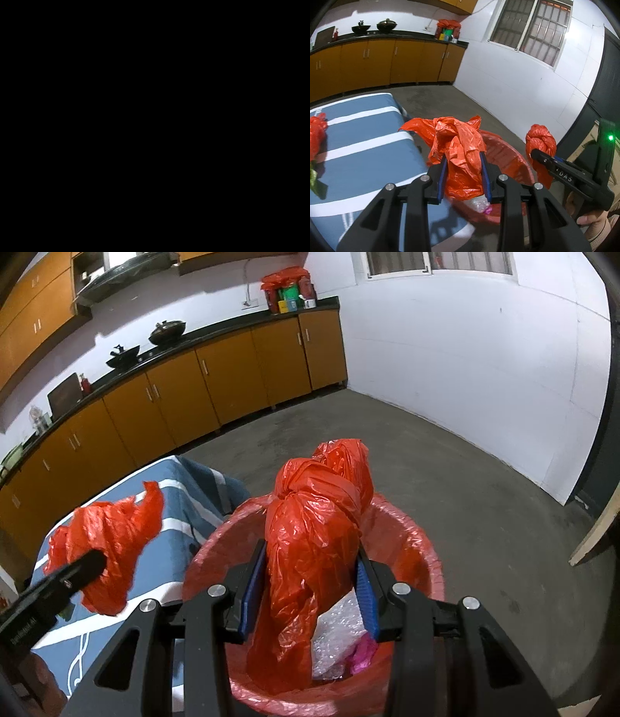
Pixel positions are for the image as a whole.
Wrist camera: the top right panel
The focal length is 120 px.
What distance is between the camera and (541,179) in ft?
0.549

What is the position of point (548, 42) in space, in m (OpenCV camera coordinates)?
(1.107, -1.112, 0.970)

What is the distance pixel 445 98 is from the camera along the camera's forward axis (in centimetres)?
163.5

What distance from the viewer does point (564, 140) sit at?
1035mm

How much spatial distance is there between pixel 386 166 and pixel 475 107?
1.571 m

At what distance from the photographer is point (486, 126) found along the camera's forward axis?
1408 mm

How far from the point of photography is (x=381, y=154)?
0.203m

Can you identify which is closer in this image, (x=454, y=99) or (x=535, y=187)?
(x=535, y=187)

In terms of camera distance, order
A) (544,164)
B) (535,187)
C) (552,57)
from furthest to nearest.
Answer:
(552,57), (544,164), (535,187)

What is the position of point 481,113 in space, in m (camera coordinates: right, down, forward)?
(0.226, -0.175, 1.604)

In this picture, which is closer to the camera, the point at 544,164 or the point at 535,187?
the point at 535,187

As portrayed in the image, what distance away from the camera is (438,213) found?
0.159m

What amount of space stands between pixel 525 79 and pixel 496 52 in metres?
0.585

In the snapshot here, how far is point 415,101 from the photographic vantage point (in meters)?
1.348

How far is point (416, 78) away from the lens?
1565 mm

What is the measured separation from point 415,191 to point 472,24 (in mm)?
2301

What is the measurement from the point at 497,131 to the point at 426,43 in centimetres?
151.9

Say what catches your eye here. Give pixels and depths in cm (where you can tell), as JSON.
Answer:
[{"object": "bin", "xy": [505, 155], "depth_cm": 38.0}, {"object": "green scrap", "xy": [314, 178]}]
